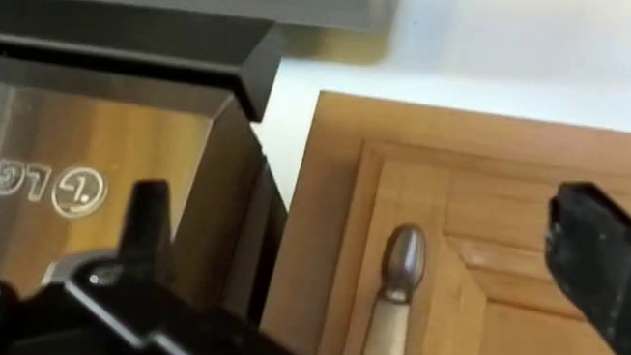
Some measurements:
Tell me the distance between point <507, 136> and point <328, 190>. Measure in cm.

7.7 cm

Tell me the distance between point <111, 219> and point <476, 62>. Measure in cm.

53.2 cm

Tell me the distance between point <96, 194> and point <15, 62>. Measure in cm.

6.9 cm

How far does the camera sit from point <327, 63>? Measure in cm.

69.3 cm

